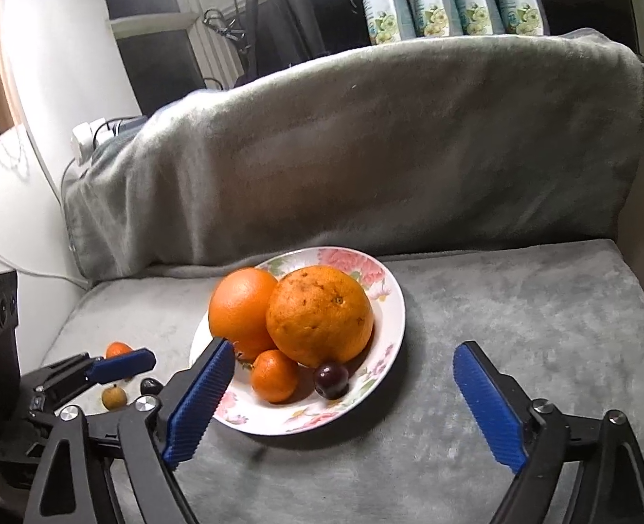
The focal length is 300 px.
Figure out whether the point at x=382, y=451 or the point at x=113, y=161 is nearer the camera. Tell me briefly.

That's the point at x=382, y=451.

Relative to the camera, is the point at x=505, y=248 nearer than the point at x=311, y=475?

no

Is the camera closer to the point at x=117, y=93 than to the point at x=445, y=179?

no

Guess how far the point at x=569, y=176 is from the lens. Tell me briefly.

Depth: 18.6 cm.

